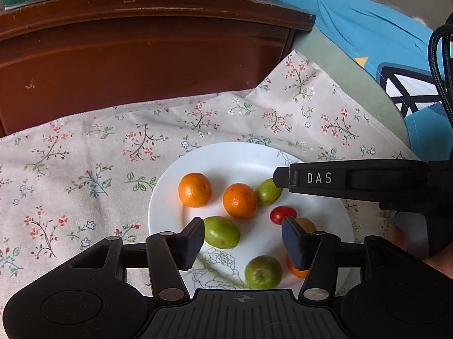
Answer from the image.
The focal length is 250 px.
Of the green fruit located at column 223, row 235 and the white plate located at column 228, row 163, nearest the camera position is the green fruit.
The depth of the orange located at column 195, row 190 is 0.215 meters.
The true width of the orange located at column 195, row 190 is 0.031 meters.
